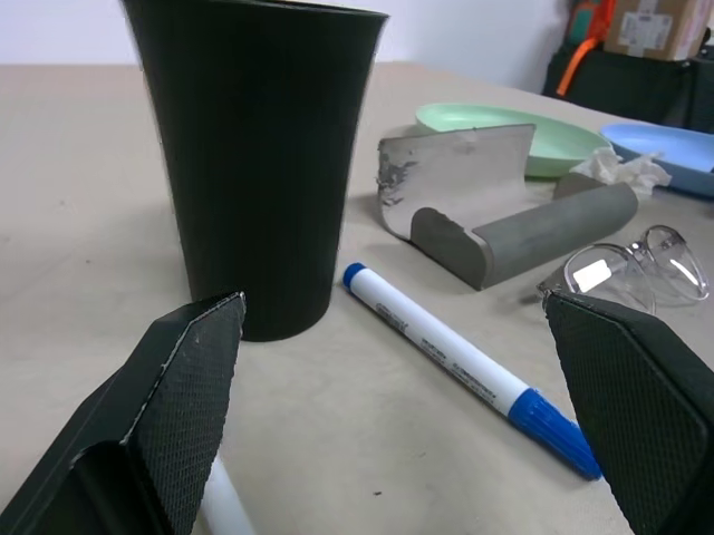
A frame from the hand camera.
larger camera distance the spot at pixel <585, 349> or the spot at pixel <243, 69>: the spot at pixel <243, 69>
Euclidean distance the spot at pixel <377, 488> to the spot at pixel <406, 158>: 7.1 in
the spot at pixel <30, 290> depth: 7.0 in
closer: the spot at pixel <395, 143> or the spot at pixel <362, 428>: the spot at pixel <362, 428>
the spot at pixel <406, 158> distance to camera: 9.8 in
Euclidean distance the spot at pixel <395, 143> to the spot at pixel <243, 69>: 5.5 in
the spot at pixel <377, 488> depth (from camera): 4.8 in
